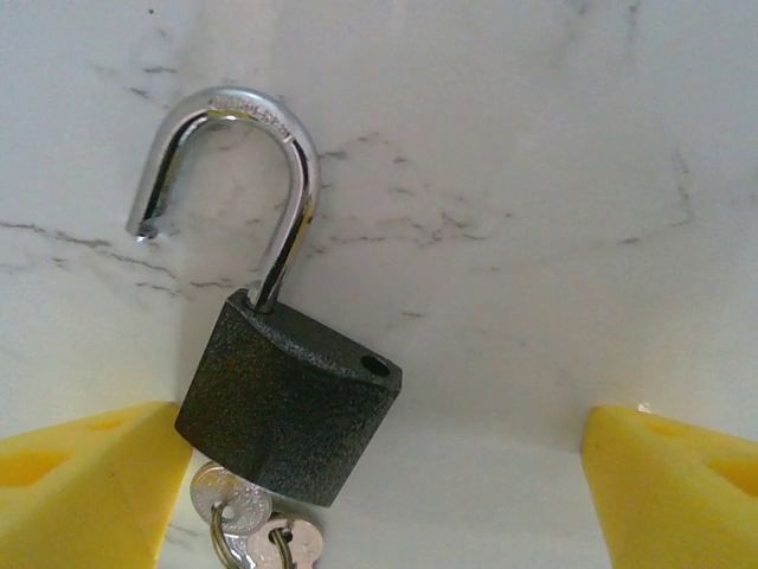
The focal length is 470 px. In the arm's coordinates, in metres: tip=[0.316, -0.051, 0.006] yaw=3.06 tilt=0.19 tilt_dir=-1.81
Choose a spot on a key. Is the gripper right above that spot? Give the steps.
Key: at (303, 536)
Spot straight below the gripper: (382, 427)
Gap right in the image ~ -0.017 m
Gap up in the image ~ -0.026 m
Image right, in the arm's axes = (cos(yaw), sin(yaw)) = (cos(3.06), sin(3.06)) = (-0.997, 0.082)
Image up, in the arm's axes = (-sin(yaw), cos(yaw)) = (-0.082, -0.997)
Move = gap right * image right + gap up * image up = -0.017 * (-0.997, 0.082) + (-0.026) * (-0.082, -0.997) = (0.019, 0.025) m
Goal = tip + move = (0.316, -0.051) + (0.019, 0.025) = (0.335, -0.026) m
Distance to move = sqrt(0.019**2 + 0.025**2) = 0.031 m
Lined up (within 0.02 m)? 0.031 >= 0.02, so no
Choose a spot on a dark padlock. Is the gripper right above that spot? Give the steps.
Dark padlock: at (288, 400)
Spot straight below the gripper: (382, 427)
Gap right in the image ~ -0.016 m
Gap up in the image ~ 0.016 m
Image right, in the arm's axes = (cos(yaw), sin(yaw)) = (cos(3.06), sin(3.06)) = (-0.997, 0.082)
Image up, in the arm's axes = (-sin(yaw), cos(yaw)) = (-0.082, -0.997)
Move = gap right * image right + gap up * image up = -0.016 * (-0.997, 0.082) + 0.016 * (-0.082, -0.997) = (0.015, -0.017) m
Goal = tip + move = (0.316, -0.051) + (0.015, -0.017) = (0.331, -0.068) m
Distance to move = sqrt(0.015**2 + (-0.017)**2) = 0.023 m
Lined up (within 0.02 m)? 0.023 >= 0.02, so no
